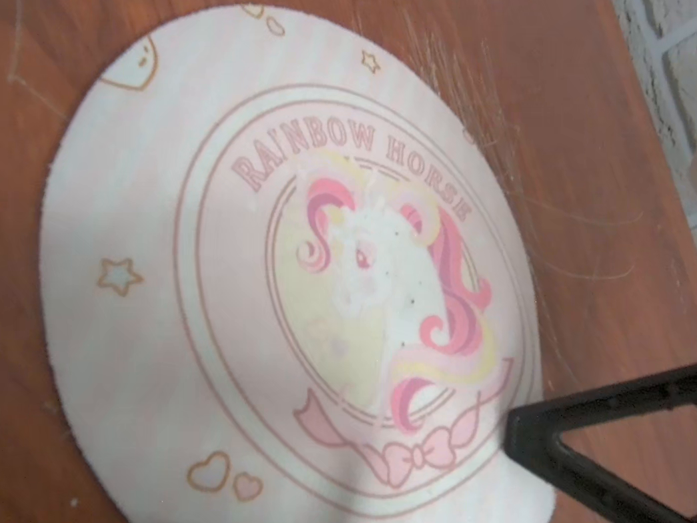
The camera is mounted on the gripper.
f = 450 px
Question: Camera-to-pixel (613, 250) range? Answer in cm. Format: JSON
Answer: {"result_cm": 26.1}

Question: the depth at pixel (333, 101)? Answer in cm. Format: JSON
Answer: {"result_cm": 15.6}

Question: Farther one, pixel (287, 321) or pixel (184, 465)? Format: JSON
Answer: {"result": "pixel (287, 321)"}

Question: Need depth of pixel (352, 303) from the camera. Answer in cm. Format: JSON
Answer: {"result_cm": 13.6}

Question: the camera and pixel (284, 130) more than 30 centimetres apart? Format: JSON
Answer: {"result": false}

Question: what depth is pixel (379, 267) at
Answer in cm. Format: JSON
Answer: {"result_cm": 14.6}

